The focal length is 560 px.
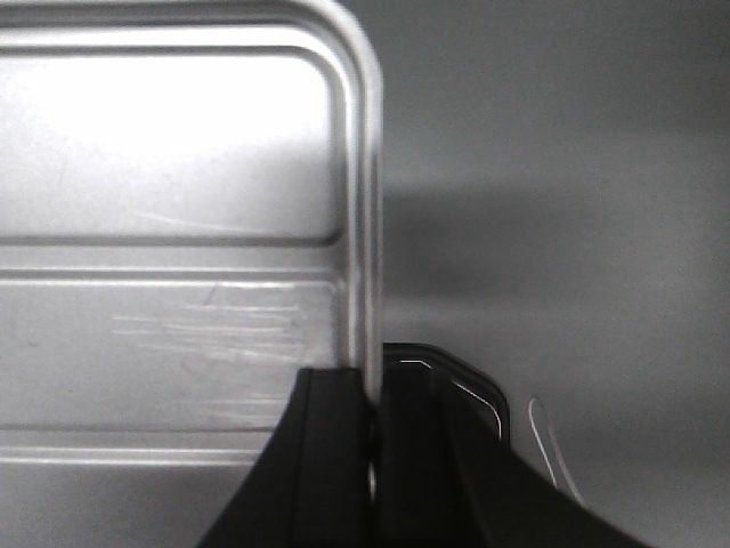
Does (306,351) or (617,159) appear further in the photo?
(617,159)

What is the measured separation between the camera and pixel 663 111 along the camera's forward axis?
0.934 metres

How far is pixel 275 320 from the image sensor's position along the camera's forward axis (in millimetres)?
130

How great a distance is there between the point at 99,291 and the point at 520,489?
10.2cm

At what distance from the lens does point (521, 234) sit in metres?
0.951

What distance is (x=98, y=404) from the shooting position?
0.138m

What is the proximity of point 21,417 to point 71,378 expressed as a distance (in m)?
0.018

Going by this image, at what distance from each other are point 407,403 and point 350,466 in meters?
0.020

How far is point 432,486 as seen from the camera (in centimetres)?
8.1

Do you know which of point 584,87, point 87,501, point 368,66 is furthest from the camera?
point 584,87

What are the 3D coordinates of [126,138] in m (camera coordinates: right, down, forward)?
(-0.052, -0.025, 0.123)

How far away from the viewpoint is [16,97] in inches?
4.83

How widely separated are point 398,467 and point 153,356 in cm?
7.3

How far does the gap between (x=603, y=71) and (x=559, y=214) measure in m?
0.240

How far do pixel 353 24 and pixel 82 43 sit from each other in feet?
0.187

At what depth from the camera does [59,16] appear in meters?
0.115

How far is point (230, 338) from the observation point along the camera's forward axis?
0.131 metres

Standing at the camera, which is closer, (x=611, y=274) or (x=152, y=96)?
(x=152, y=96)

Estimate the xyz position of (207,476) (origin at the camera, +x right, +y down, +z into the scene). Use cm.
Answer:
(-3.9, 5.5, 14.1)

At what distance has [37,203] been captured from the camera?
0.416 feet

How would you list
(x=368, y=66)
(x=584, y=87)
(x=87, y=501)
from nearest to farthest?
1. (x=368, y=66)
2. (x=87, y=501)
3. (x=584, y=87)

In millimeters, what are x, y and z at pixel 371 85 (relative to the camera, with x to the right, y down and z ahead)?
(1, -35, 114)

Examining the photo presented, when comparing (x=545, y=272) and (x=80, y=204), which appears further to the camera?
(x=545, y=272)
